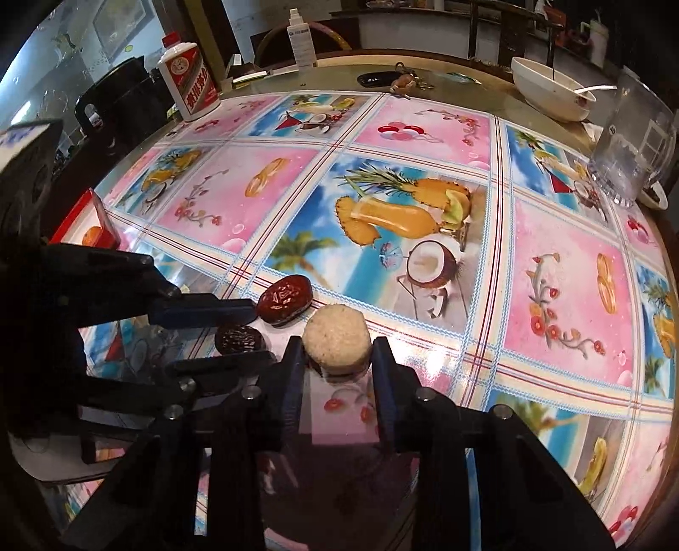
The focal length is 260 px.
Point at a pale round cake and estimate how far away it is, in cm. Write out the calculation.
Pixel: (337, 340)
Edges: (306, 353), (369, 333)
Span in the image = sqrt((369 - 306)^2 + (353 - 333)^2) = 66 px
Real span ≈ 2.9 cm
Depth = focal length * real span / span in the image = 260 * 2.9 / 66 = 11.4 cm
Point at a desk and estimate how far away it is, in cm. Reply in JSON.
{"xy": [551, 236], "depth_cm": 14.3}
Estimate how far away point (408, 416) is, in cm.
6.9
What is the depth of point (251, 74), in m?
0.44
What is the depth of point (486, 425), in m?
0.06
